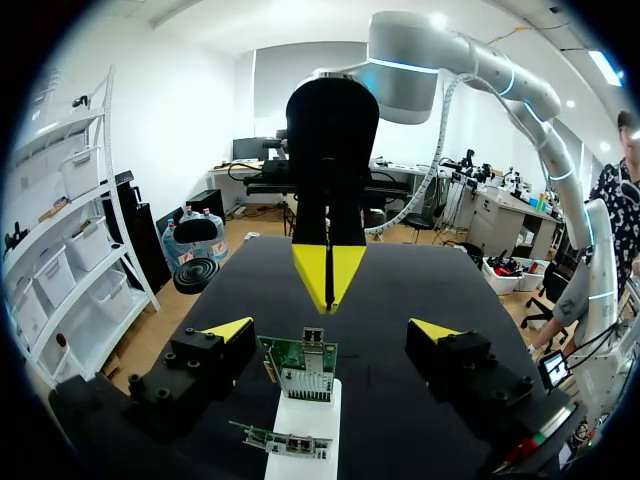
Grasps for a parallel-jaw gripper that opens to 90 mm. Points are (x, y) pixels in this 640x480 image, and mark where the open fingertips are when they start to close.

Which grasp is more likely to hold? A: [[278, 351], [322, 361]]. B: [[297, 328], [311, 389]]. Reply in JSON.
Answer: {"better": "B", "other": "too_narrow"}

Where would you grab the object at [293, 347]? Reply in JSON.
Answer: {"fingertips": [[256, 353], [345, 365]]}

